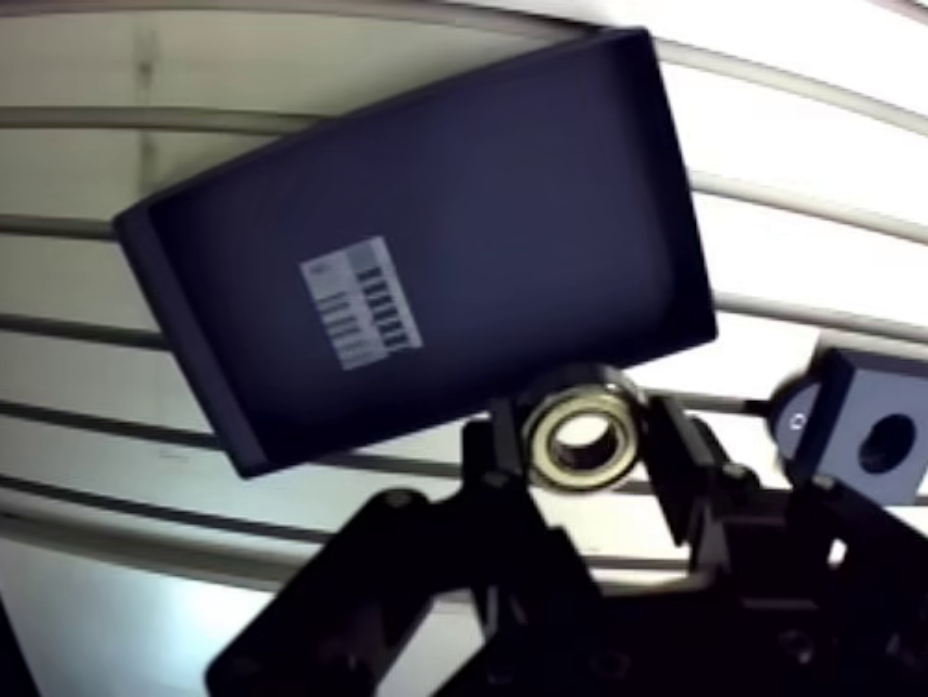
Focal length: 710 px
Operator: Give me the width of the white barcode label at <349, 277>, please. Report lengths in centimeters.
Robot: 3.5 centimeters
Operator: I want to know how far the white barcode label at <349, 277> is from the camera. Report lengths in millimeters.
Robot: 282 millimeters
